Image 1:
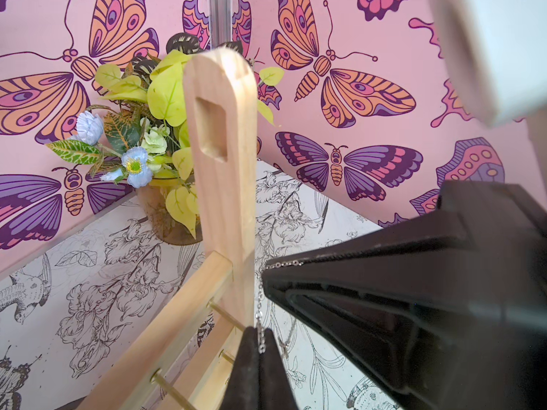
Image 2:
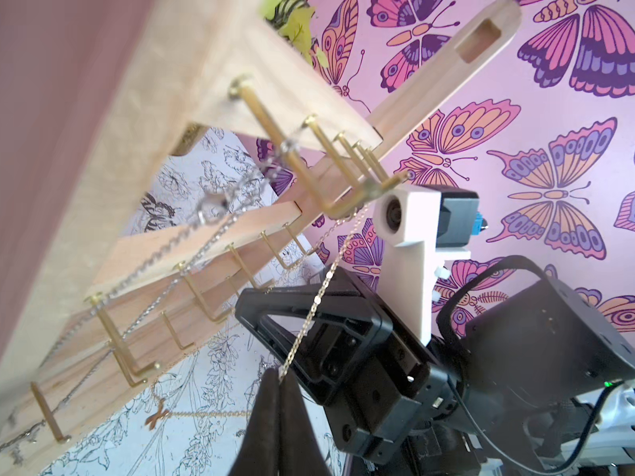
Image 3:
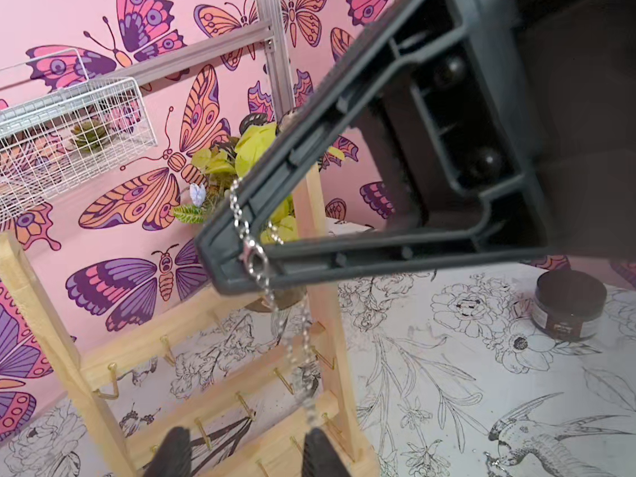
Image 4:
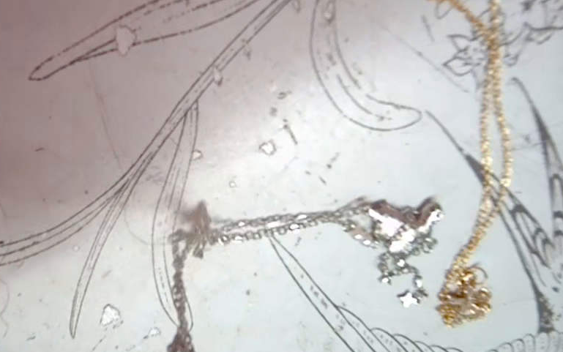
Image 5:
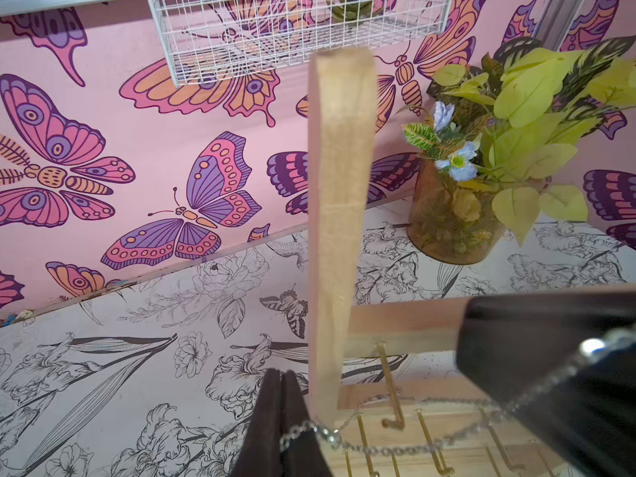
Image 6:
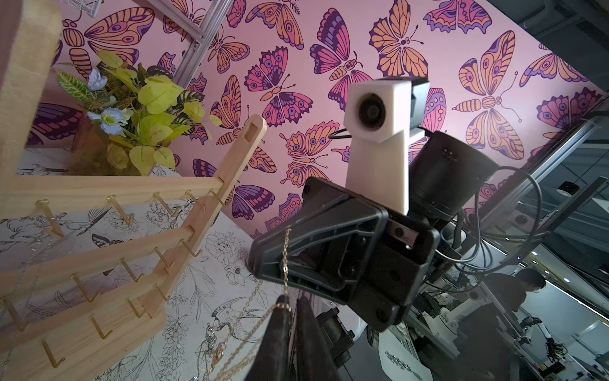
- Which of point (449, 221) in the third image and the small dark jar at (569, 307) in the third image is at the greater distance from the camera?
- The small dark jar at (569, 307) in the third image
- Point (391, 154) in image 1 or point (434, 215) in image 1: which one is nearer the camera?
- Point (434, 215) in image 1
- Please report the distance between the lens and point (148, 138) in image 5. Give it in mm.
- 364 millimeters
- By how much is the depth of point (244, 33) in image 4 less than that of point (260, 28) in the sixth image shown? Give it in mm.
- 560 millimeters
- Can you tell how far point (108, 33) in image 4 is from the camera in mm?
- 111 millimeters
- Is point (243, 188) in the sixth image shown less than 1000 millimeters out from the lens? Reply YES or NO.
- YES
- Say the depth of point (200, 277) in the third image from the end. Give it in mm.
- 145 millimeters
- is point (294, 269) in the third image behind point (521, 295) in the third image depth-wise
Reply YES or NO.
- NO
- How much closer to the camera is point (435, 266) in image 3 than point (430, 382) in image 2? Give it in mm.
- 52 millimeters
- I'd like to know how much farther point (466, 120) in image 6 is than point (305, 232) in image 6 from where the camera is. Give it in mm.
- 500 millimeters
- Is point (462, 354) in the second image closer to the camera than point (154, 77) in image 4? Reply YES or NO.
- NO
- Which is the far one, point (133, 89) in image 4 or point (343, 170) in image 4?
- Point (343, 170) in image 4
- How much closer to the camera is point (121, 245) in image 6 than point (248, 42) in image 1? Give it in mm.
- 305 millimeters
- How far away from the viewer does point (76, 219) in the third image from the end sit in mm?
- 127 millimeters
